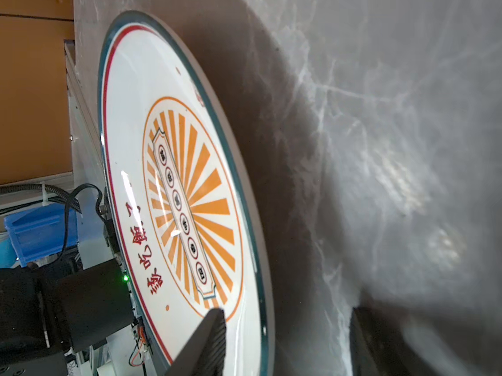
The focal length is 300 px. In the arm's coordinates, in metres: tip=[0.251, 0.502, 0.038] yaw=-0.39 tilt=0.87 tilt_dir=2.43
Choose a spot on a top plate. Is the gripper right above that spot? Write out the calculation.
Top plate: pixel (185, 212)
Spot straight below the gripper: (283, 323)
Error right in the image: about -0.098 m
Error up in the image: about 0.001 m
Image right, in the arm's axes = (cos(yaw), sin(yaw)) = (cos(-0.39), sin(-0.39)) = (0.925, -0.380)
Image up, in the arm's axes = (-sin(yaw), cos(yaw)) = (0.380, 0.925)
Move = error right * image right + error up * image up = -0.098 * (0.925, -0.380) + 0.001 * (0.380, 0.925) = (-0.090, 0.038) m
New position = tip + move = (0.251, 0.502) + (-0.090, 0.038) = (0.161, 0.540) m
Length of the move = sqrt((-0.090)^2 + 0.038^2) = 0.098 m
Lined up (within 0.02 m)? 0.098 >= 0.02, so no
